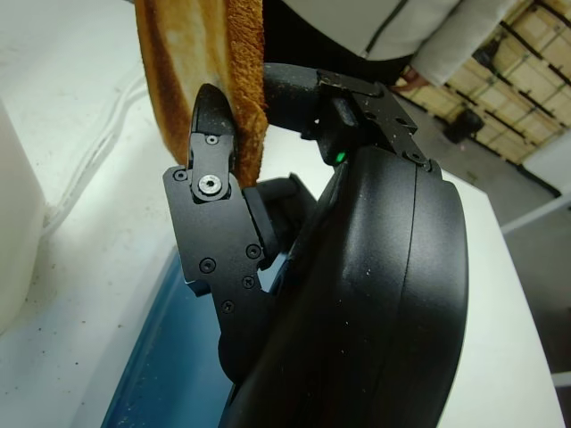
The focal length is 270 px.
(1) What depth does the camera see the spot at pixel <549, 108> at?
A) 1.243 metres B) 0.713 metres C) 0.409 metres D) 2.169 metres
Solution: D
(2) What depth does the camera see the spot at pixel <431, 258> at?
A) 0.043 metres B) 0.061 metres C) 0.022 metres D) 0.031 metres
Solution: B
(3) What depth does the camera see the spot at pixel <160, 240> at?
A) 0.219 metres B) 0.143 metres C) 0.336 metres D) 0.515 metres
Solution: A
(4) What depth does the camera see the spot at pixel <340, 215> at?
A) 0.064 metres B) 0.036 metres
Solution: A
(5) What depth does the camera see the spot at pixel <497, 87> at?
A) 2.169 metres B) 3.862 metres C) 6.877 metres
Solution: A
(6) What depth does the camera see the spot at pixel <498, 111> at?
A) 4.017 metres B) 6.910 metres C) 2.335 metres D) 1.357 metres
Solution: C
